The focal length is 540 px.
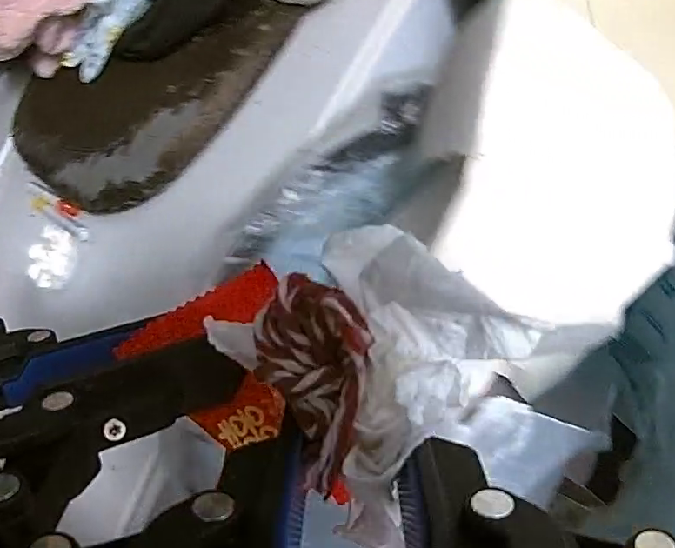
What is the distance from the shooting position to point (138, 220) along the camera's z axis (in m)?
0.433

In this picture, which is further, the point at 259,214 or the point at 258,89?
the point at 258,89

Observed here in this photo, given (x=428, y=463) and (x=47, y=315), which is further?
(x=47, y=315)

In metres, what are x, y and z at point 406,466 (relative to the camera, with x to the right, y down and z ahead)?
(0.012, 0.034, 0.088)

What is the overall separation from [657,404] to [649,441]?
0.029 meters

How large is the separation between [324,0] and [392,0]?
0.221 ft

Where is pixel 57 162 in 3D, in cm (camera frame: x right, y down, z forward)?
(-27.9, -11.1, 47.2)

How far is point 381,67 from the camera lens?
1.411ft

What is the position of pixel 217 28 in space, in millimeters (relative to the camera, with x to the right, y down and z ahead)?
(-107, -218, 430)

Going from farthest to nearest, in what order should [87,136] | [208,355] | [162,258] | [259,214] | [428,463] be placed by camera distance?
[87,136], [162,258], [259,214], [208,355], [428,463]

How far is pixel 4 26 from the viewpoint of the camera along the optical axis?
1.471ft

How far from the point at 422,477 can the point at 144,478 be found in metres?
0.313

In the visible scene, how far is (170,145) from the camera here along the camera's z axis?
41.0 cm

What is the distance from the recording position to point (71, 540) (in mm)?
68

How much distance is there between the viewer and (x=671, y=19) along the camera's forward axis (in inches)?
18.25

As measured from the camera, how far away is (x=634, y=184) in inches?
6.34

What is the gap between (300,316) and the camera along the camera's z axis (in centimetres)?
10.1

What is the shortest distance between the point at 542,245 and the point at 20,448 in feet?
0.524

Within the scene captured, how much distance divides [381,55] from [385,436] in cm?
40.1

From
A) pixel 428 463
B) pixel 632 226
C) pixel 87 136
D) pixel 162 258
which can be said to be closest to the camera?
pixel 428 463

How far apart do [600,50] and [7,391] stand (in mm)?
217

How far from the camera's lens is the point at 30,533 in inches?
2.80

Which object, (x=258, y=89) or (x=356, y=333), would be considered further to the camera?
(x=258, y=89)
